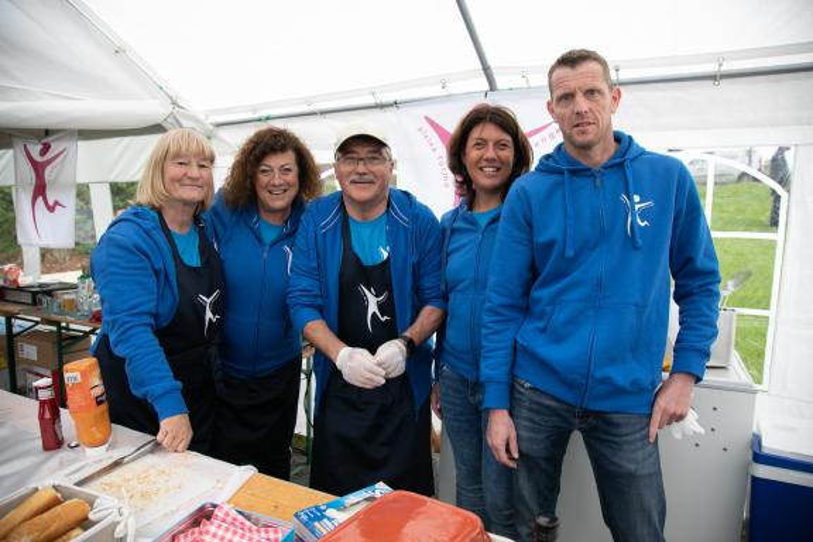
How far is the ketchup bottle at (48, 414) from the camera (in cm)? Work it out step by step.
Opposite edges: (44, 377), (53, 450)
Real span ≈ 20.2 cm
Apparent span = √((53 - 44)² + (450 - 377)²) = 74 px
Focal length ≈ 490 px
Distance = focal length · real span / apparent span = 490 · 20.2 / 74 = 133.8 cm
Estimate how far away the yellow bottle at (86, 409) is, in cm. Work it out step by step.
Opposite edges: (77, 359), (96, 451)
Real span ≈ 24.8 cm
Apparent span = √((96 - 77)² + (451 - 359)²) = 94 px
Distance = focal length · real span / apparent span = 490 · 24.8 / 94 = 129.3 cm
